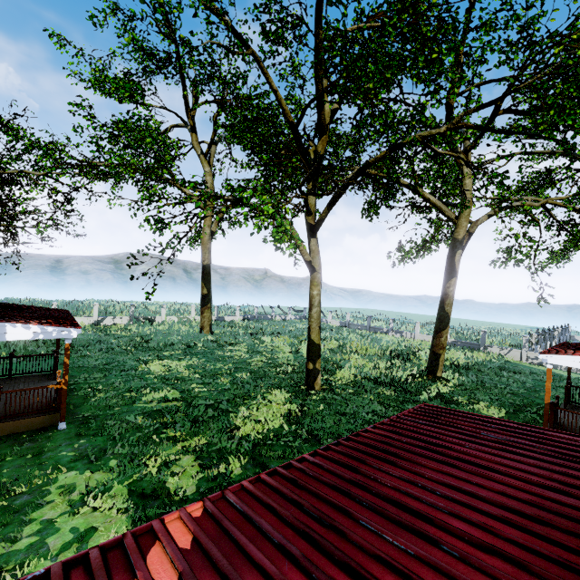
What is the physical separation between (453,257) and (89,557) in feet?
62.3

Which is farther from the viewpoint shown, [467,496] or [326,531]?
[467,496]

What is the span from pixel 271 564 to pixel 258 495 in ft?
2.16

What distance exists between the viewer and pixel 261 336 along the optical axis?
91.9ft

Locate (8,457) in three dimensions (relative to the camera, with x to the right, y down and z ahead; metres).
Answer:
(-7.34, 4.36, 7.56)

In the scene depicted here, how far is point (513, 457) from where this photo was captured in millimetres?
2793

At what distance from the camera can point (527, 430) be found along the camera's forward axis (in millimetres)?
3455

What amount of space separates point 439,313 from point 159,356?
17617 millimetres

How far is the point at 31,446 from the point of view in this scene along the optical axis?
26.6 feet

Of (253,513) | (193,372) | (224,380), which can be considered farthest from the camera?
(193,372)

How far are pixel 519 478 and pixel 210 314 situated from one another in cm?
2649

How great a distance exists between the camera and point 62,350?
18.6 meters

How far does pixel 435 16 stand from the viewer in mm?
11344

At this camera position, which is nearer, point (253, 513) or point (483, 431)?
point (253, 513)

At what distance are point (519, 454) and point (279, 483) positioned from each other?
94.1 inches

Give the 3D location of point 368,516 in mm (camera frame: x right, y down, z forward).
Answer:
(549, 1584, 2031)

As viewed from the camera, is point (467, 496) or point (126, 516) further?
point (126, 516)

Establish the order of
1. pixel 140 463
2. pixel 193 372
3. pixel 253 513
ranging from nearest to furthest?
pixel 253 513 → pixel 140 463 → pixel 193 372

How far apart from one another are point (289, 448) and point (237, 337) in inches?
717

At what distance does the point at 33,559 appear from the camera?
4.91m

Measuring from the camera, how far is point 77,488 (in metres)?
6.64

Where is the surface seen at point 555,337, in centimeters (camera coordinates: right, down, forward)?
(3270, 585, 3566)

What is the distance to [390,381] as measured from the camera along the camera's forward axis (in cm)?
1512
